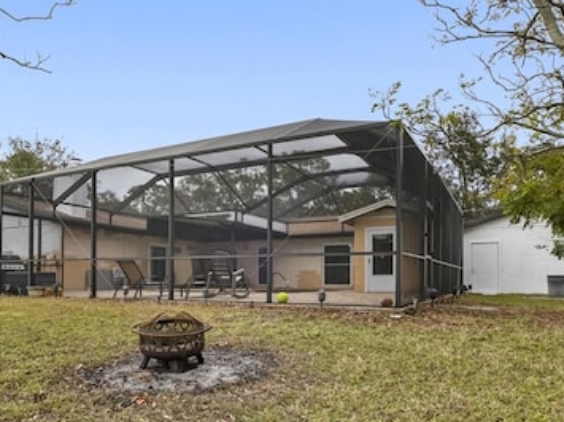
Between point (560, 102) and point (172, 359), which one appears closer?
point (172, 359)

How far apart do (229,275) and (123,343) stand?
581 cm

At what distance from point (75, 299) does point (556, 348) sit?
952cm

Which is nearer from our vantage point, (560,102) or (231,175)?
(560,102)

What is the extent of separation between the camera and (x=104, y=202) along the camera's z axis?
12.6 m

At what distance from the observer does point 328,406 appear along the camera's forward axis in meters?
3.57

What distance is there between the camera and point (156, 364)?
4.56m

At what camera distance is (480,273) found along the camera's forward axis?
60.5 feet

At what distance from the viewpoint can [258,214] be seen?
45.5 ft

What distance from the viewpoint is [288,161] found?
1009 cm

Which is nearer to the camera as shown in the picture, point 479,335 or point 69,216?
point 479,335

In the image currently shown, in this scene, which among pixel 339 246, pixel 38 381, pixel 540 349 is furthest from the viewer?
pixel 339 246

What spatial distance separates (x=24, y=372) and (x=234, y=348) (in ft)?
6.91

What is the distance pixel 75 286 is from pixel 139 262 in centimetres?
200

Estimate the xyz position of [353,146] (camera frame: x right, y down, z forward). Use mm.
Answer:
(1313, -1188, 9490)

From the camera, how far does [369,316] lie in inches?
297

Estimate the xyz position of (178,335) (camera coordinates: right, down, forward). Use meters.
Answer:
(-0.92, 1.11, 4.27)

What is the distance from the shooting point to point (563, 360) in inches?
194

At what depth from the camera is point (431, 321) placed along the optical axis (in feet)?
24.2

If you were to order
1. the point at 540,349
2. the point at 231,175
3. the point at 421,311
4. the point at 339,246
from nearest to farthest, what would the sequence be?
the point at 540,349 → the point at 421,311 → the point at 231,175 → the point at 339,246

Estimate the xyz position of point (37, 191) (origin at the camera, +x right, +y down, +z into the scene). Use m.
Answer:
(-6.52, -0.52, 12.73)

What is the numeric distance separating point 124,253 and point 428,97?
9.52 m

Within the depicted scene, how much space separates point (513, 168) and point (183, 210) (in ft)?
27.3
